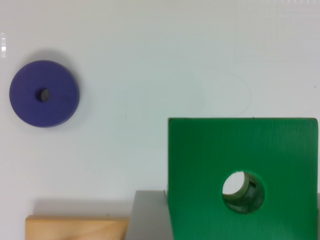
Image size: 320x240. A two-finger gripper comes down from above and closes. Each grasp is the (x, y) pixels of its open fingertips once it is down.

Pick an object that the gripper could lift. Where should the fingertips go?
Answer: [[39, 131], [52, 56]]

